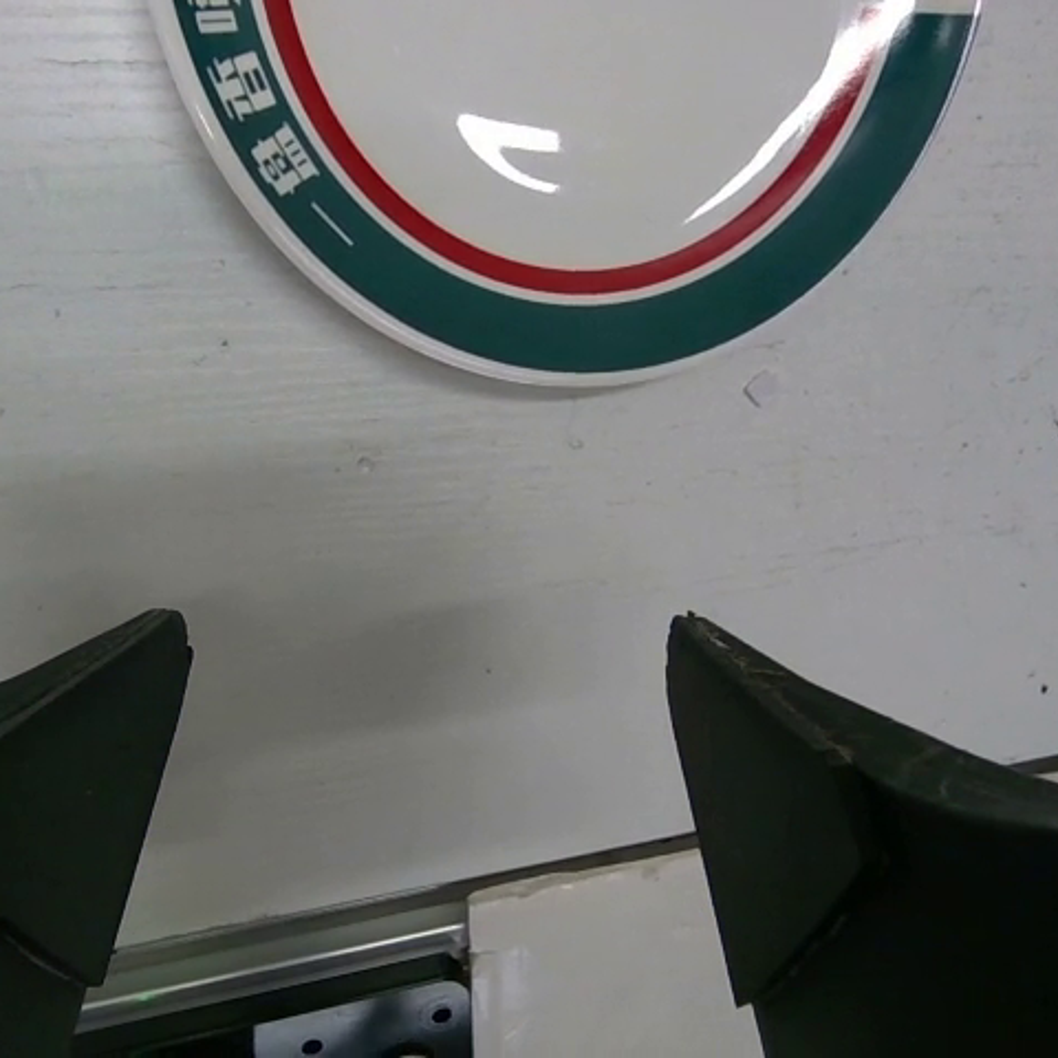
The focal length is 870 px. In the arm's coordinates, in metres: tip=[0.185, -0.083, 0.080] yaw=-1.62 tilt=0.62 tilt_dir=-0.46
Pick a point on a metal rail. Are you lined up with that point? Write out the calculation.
Metal rail: pixel (294, 970)
Spot straight below the gripper: (354, 517)
Gap right in the picture ≈ -0.023 m
Gap up in the picture ≈ -0.143 m
Picture right, in the arm's axes = (cos(yaw), sin(yaw)) = (cos(-1.62), sin(-1.62)) = (-0.049, -0.999)
Picture up, in the arm's axes = (-sin(yaw), cos(yaw)) = (0.999, -0.049)
Move = gap right × picture right + gap up × picture up = -0.023 × (-0.049, -0.999) + (-0.143) × (0.999, -0.049) = (-0.142, 0.030) m
Target = tip + move = (0.185, -0.083) + (-0.142, 0.030) = (0.043, -0.053) m
Length of the move = √((-0.142)² + 0.030²) = 0.145 m
Lined up (within 0.02 m)? 0.145 ≥ 0.02, so no
